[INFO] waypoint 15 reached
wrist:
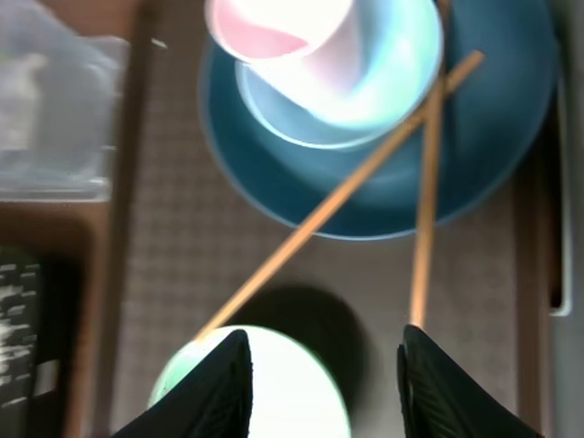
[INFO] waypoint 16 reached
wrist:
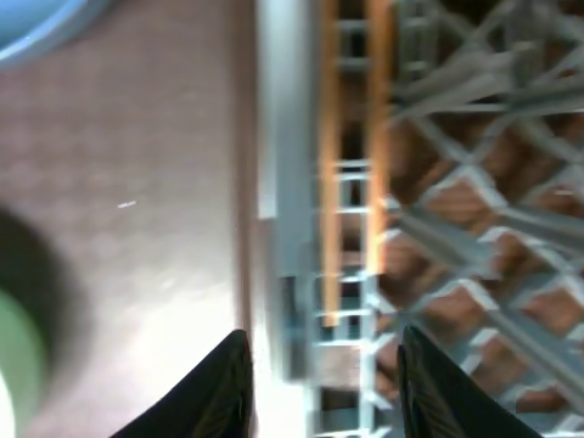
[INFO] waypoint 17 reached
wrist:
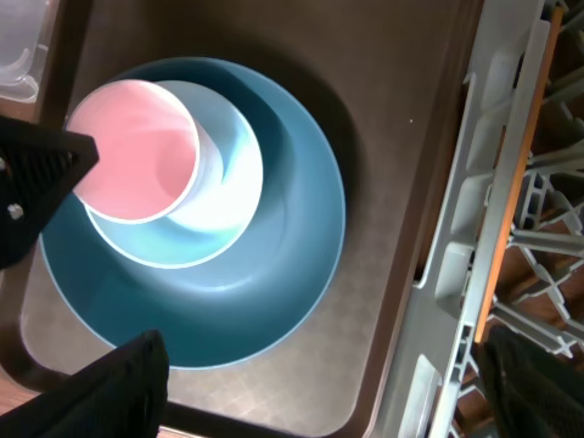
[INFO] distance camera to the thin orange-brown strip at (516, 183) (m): 0.194
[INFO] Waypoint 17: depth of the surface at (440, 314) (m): 0.222
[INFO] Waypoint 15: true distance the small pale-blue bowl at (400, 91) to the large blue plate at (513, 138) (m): 0.073
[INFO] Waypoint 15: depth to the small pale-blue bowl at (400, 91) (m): 0.240
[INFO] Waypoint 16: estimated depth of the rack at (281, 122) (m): 0.098
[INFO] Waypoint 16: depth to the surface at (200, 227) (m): 0.202
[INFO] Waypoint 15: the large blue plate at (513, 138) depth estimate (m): 0.200
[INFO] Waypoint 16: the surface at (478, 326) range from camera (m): 0.202
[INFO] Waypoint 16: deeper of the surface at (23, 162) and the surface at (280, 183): surface at (23, 162)
